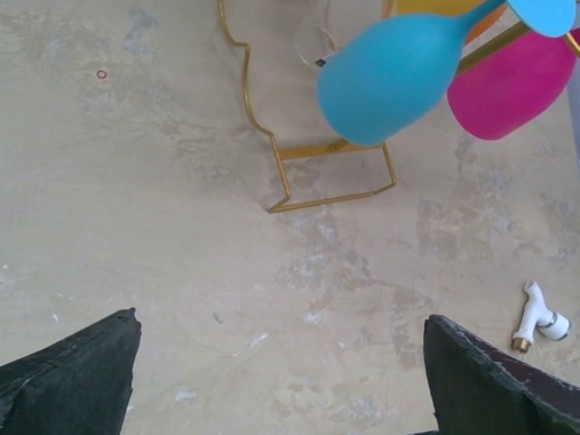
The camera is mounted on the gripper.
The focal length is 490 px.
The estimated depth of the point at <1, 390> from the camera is 3.4 in.
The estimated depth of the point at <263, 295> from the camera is 20.6 in.
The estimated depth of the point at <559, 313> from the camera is 29.4 in.
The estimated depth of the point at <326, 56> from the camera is 25.1 in.
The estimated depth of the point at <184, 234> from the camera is 19.7 in.
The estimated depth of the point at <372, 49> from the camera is 13.6 in.
